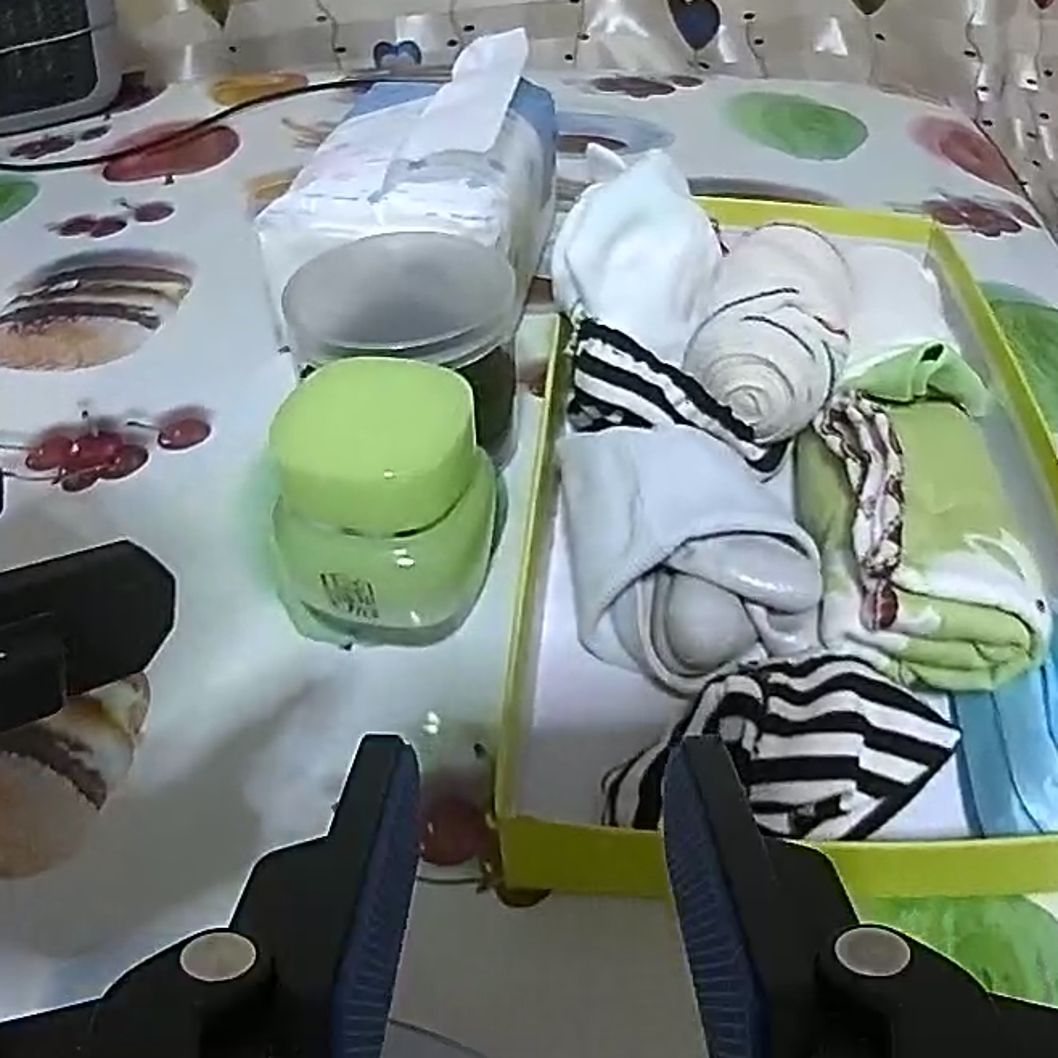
**Trimming one side off the image so that the black-and-white striped sock seen at (822, 735) is cut out, which side goes, the right or left? Return JSON.**
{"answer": "right"}

**Suppose the cream roll and the green jar switched positions. On which side of the green jar would the cream roll then be, right or left? Return JSON.**
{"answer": "left"}

**In image coordinates where y increases downward, which object has the bigger y value: the black-and-white striped sock seen at (822, 735) or the cream roll? Return JSON.**
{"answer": "the black-and-white striped sock"}

**If every pixel's y is replaced by the image height minus y, which side of the green jar does the grey-white sock seen at (685, 565) land on, left or right? Return JSON.**
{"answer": "right"}

